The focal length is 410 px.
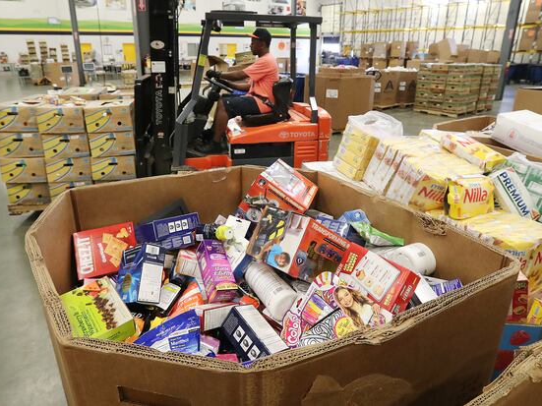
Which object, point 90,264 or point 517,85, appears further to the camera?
point 517,85

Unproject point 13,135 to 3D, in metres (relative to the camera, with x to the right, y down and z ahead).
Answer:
(-2.51, -0.66, 3.97)

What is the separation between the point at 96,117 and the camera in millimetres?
4135

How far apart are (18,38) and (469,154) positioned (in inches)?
815

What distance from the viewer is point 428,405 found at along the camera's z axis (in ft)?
3.57

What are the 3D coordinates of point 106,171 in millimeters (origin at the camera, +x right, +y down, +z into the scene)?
(-1750, -335, 4338)

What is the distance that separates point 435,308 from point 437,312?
0.04 feet

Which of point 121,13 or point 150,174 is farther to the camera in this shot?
point 121,13

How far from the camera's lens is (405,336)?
911mm

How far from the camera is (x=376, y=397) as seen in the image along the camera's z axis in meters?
0.95

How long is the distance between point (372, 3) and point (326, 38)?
297cm

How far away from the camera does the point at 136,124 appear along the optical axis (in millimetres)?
4217

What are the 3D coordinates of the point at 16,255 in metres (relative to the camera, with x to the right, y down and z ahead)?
(-2.18, 0.45, 3.48)

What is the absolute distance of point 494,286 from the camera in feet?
3.49

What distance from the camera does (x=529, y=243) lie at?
1.69 meters

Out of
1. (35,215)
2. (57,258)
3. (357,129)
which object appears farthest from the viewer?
(35,215)

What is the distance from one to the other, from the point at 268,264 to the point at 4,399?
63.0 inches

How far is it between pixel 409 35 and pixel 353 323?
69.7 feet

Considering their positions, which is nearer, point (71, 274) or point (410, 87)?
point (71, 274)

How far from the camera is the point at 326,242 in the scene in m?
1.50

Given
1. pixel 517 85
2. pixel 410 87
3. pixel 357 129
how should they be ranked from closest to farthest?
1. pixel 357 129
2. pixel 410 87
3. pixel 517 85

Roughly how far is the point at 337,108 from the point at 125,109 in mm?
4976

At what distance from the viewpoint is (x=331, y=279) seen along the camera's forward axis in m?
1.34
